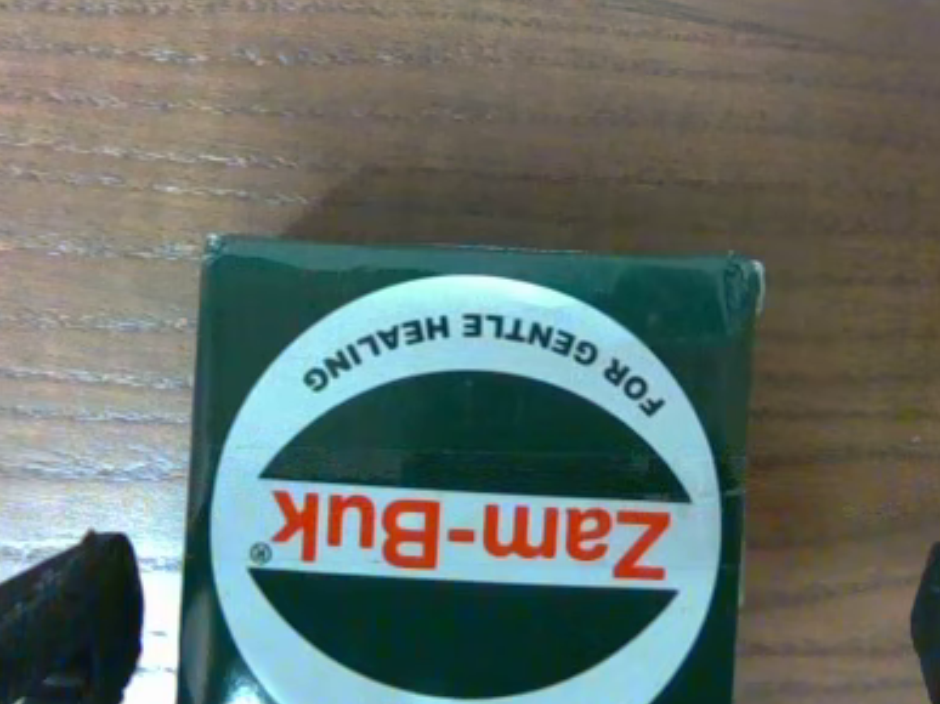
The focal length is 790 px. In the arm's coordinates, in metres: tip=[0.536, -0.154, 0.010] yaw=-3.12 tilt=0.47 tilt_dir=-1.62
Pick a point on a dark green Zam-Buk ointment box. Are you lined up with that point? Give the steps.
Dark green Zam-Buk ointment box: pixel (472, 452)
Where the gripper would land: (523, 604)
Gap right in the picture ≈ -0.007 m
Gap up in the picture ≈ 0.020 m
Picture right, in the arm's axes = (cos(yaw), sin(yaw)) = (cos(-3.12), sin(-3.12)) = (-1.000, -0.022)
Picture up, in the arm's axes = (-sin(yaw), cos(yaw)) = (0.022, -1.000)
Move = gap right · picture right + gap up · picture up = -0.007 · (-1.000, -0.022) + 0.020 · (0.022, -1.000) = (0.007, -0.020) m
Goal = tip + move = (0.536, -0.154) + (0.007, -0.020) = (0.543, -0.174) m
Distance to move = √(0.007² + (-0.020)²) = 0.021 m
Lined up (within 0.02 m)? 0.021 ≥ 0.02, so no
